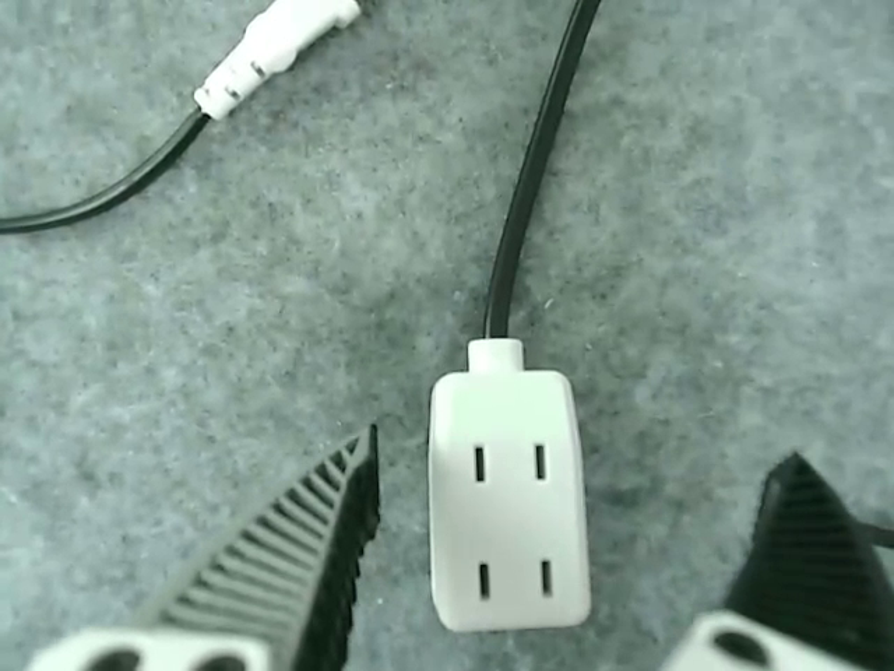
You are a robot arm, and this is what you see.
How long is the white outlet block at (506, 503) at its longest point?
50 mm, roughly.
Calculate the distance from the loose white plug at (271, 42) to the white outlet block at (506, 503).
92 mm or so.
How wide is the white outlet block at (506, 503), for grasping purposes?
Best guess: 27 mm.
So how far away from us is the white outlet block at (506, 503) in this picture?
That's 110 mm.
